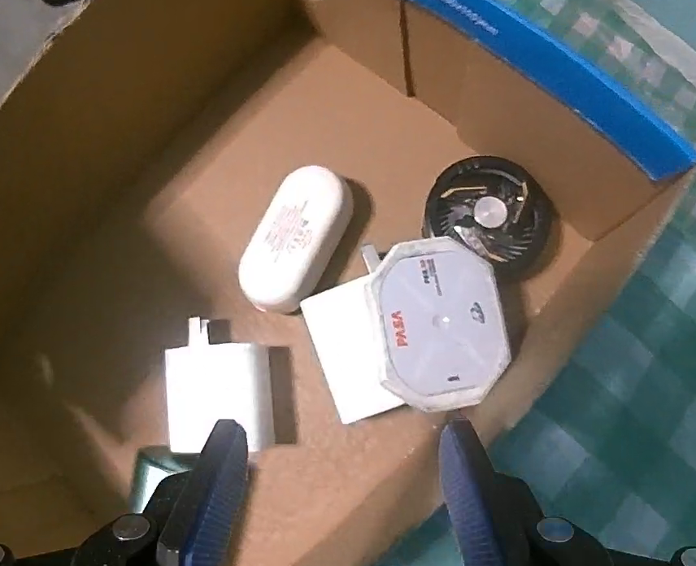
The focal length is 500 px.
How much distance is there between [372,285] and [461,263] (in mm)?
36

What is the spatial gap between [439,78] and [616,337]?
15.3cm

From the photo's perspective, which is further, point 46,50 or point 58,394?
point 58,394

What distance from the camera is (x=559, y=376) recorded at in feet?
0.74

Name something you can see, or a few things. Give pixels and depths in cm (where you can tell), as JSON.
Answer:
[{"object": "white octagonal case", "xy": [438, 335], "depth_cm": 18.7}, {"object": "cardboard box", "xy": [119, 124], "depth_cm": 23.5}, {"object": "white rounded oval case", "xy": [292, 247], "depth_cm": 22.5}, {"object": "black round fan", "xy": [489, 221], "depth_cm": 21.3}, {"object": "pale green metal cylinder", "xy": [150, 479]}, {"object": "white charger", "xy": [225, 396], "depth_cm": 21.7}]

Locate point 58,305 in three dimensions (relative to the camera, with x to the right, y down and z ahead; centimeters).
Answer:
(-17.5, 1.2, 26.7)

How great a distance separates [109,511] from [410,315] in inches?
8.05

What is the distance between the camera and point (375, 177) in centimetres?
25.4

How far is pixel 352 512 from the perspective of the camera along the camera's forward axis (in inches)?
8.84

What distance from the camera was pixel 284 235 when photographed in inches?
8.93

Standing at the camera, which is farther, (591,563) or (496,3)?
(496,3)

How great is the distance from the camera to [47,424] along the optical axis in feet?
0.84

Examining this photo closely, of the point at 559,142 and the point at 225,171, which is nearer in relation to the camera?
the point at 559,142

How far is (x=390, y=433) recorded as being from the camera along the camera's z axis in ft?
0.76

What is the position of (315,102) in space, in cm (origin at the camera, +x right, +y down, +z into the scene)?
(-1.8, -10.0, 26.7)

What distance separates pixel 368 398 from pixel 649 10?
691 millimetres

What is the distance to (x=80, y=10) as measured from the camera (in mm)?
169

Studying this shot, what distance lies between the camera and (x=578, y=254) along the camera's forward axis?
0.754ft
